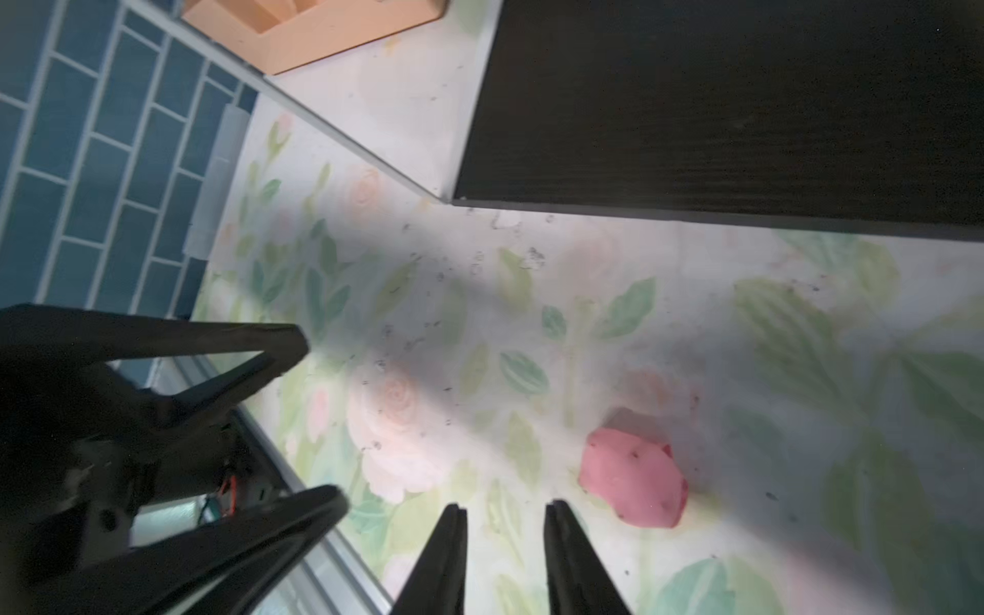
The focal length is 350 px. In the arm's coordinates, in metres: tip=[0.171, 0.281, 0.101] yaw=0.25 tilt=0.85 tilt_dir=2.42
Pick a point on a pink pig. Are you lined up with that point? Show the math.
Pink pig: pixel (630, 472)
Going straight down, the gripper lands at: (596, 464)
Error right in the picture ≈ 0.016 m
Error up in the picture ≈ -0.002 m
Picture right, in the arm's axes = (cos(yaw), sin(yaw)) = (cos(0.25), sin(0.25)) = (0.969, 0.247)
Picture up, in the arm's axes = (-sin(yaw), cos(yaw)) = (-0.247, 0.969)
Move = error right × picture right + error up × picture up = 0.016 × (0.969, 0.247) + (-0.002) × (-0.247, 0.969) = (0.016, 0.002) m
Goal = tip + move = (0.171, 0.281) + (0.016, 0.002) = (0.187, 0.283) m
Distance to move = √(0.016² + 0.002²) = 0.016 m
Lined up (within 0.02 m)? 0.016 < 0.02, so yes
